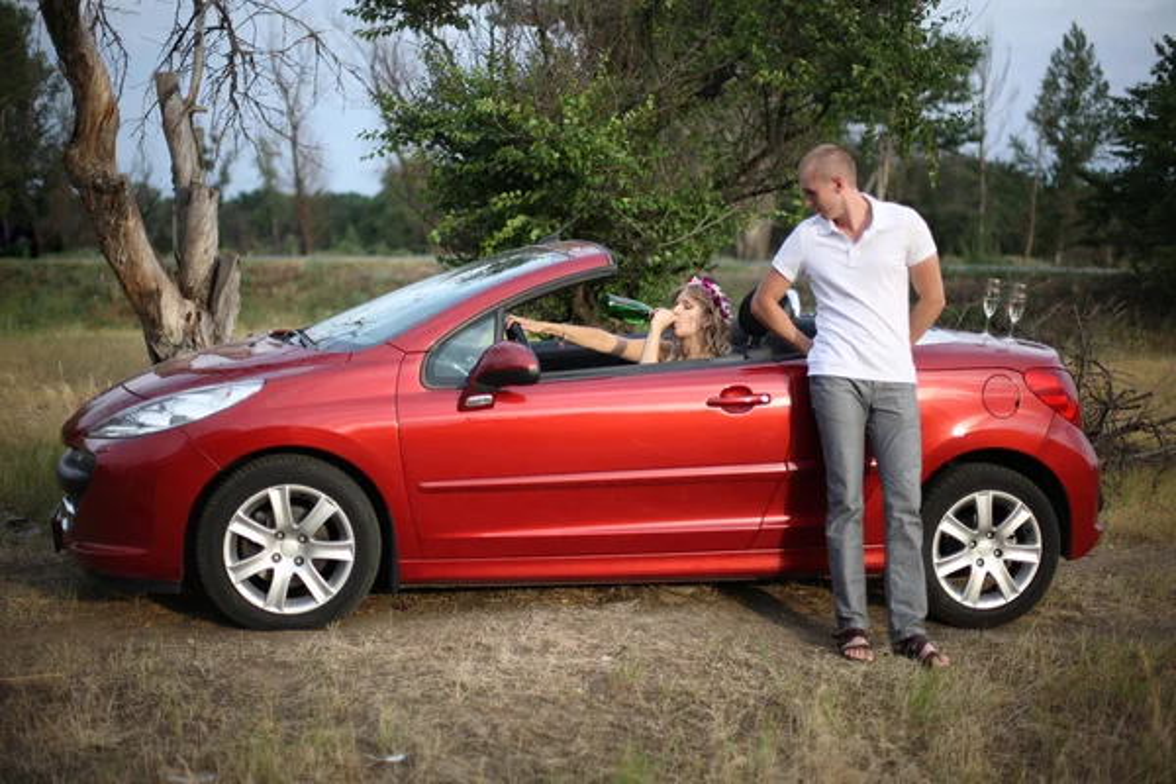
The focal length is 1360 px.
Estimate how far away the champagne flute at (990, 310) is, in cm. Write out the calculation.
Edge pixels: (995, 277), (985, 336)
True size: about 30.1 cm
Apparent size = sqrt((995 - 985)^2 + (336 - 277)^2) = 60 px
Depth = focal length * true size / apparent size = 1360 * 30.1 / 60 = 682.3 cm
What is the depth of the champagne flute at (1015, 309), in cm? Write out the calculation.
Edge pixels: (1019, 281), (1011, 337)
True size: about 29.6 cm
Apparent size = sqrt((1019 - 1011)^2 + (337 - 281)^2) = 57 px
Depth = focal length * true size / apparent size = 1360 * 29.6 / 57 = 706.2 cm
